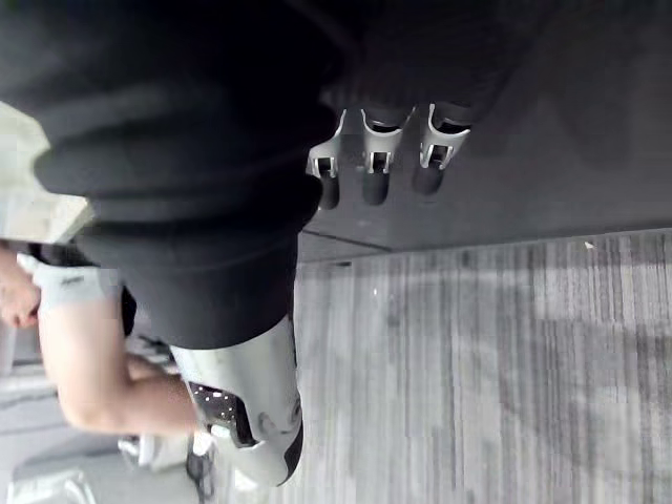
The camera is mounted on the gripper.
depth margin the point at (571, 261) over the point at (44, 71):
48.8 cm
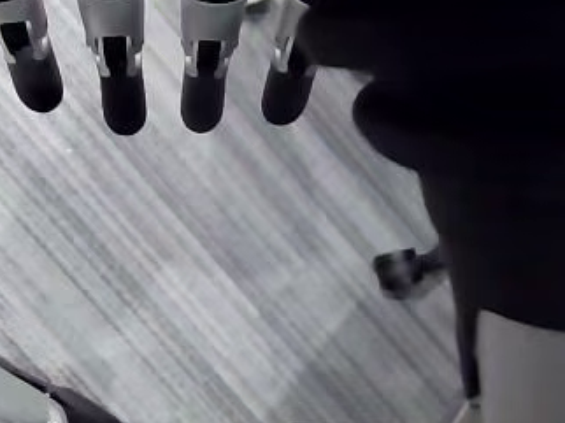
depth margin the point at (392, 406) over the point at (479, 344):
64.7 cm
